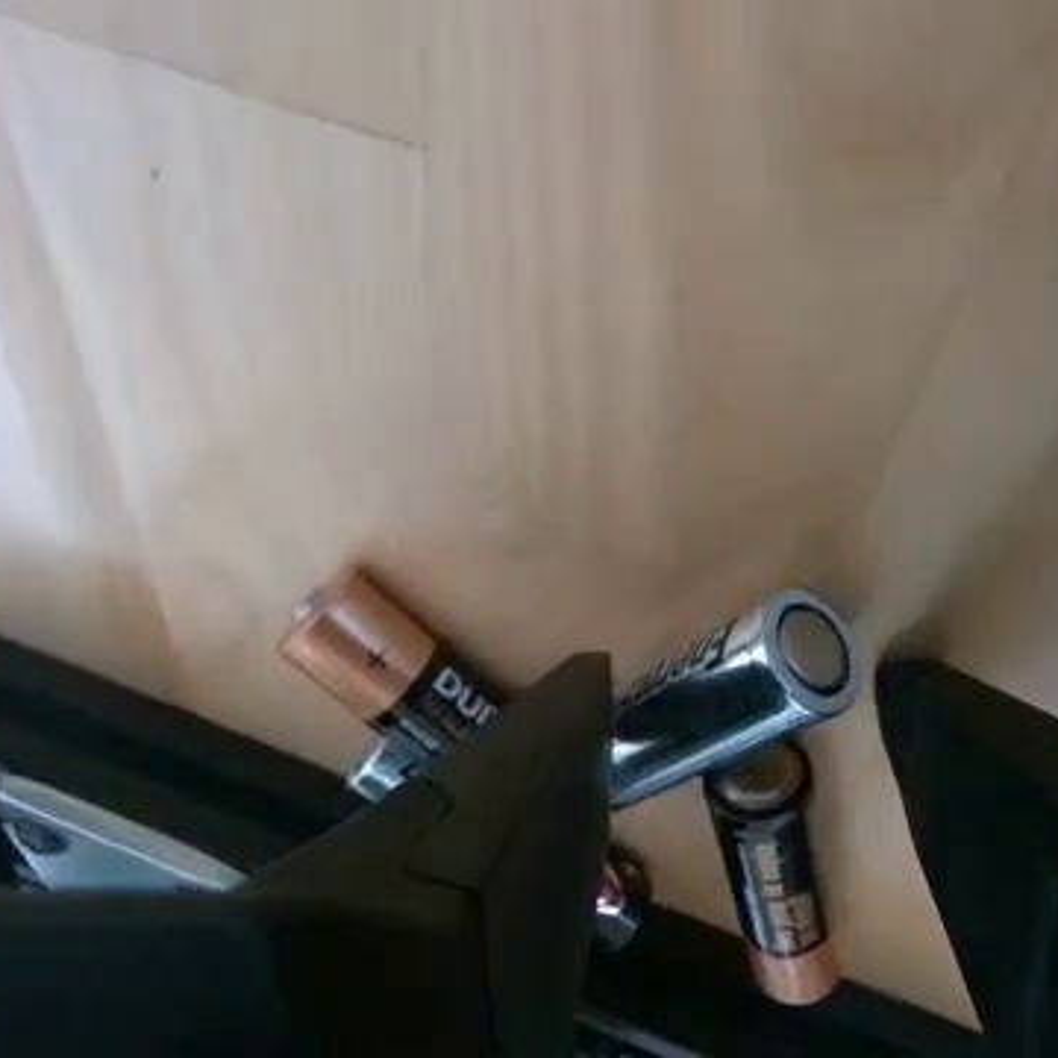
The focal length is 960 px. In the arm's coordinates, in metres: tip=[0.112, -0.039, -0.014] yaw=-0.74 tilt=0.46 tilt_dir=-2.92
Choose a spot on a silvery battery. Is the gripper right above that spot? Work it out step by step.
Silvery battery: at (742, 683)
Going straight down, the gripper lands at: (763, 704)
Gap right in the picture ≈ -0.001 m
Gap up in the picture ≈ 0.010 m
Picture right, in the arm's axes = (cos(yaw), sin(yaw)) = (cos(-0.74), sin(-0.74)) = (0.738, -0.674)
Picture up, in the arm's axes = (-sin(yaw), cos(yaw)) = (0.674, 0.738)
Move = gap right × picture right + gap up × picture up = -0.001 × (0.738, -0.674) + 0.010 × (0.674, 0.738) = (0.006, 0.008) m
Target = tip + move = (0.112, -0.039) + (0.006, 0.008) = (0.118, -0.031) m
Distance to move = √(0.006² + 0.008²) = 0.010 m
Lined up (within 0.02 m)? 0.010 < 0.02, so yes
